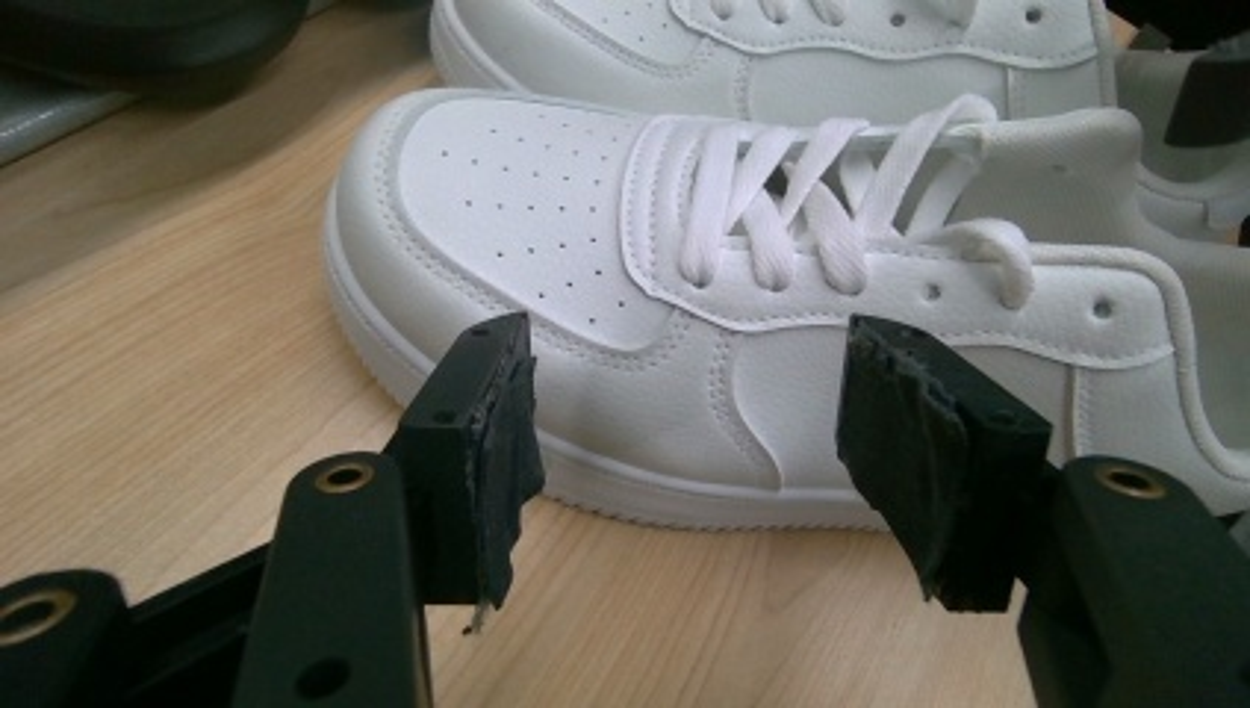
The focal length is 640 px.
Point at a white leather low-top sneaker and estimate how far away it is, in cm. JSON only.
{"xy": [691, 240], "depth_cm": 14.1}
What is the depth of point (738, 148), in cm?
15.3
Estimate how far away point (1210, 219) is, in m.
0.175
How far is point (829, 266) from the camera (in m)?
0.137
